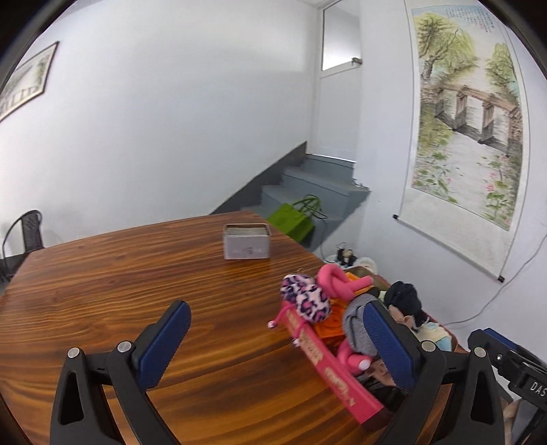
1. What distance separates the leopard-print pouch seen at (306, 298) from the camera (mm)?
~234 mm
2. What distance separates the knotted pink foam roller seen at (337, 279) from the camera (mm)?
~264 mm
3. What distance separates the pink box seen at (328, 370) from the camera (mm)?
~212 mm
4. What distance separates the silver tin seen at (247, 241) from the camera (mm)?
~473 mm
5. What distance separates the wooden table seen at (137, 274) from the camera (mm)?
~393 mm
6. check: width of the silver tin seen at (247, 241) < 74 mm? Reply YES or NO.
NO
